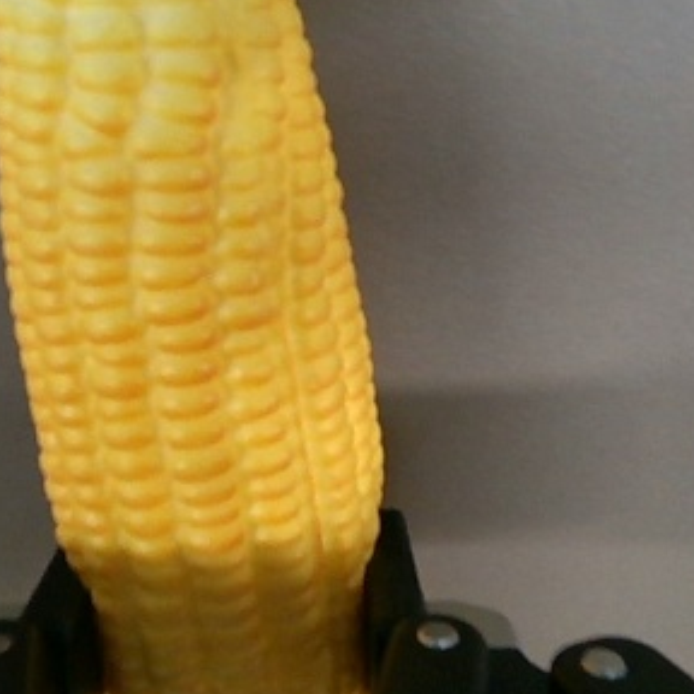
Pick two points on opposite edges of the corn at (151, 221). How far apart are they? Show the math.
True span: about 4.1 cm
Endpoints: (4, 247), (338, 188)
Span in the image = sqrt((338 - 4)^2 + (247 - 188)^2) = 339 px
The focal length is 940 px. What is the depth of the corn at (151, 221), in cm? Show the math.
Distance = focal length * true span / span in the image = 940 * 4.1 / 339 = 11.4 cm
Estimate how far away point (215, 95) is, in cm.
10.3
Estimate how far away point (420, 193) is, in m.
0.146
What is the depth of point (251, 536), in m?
0.118
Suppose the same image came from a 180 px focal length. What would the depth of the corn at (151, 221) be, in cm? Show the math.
Distance = focal length * true span / span in the image = 180 * 4.1 / 339 = 2.2 cm
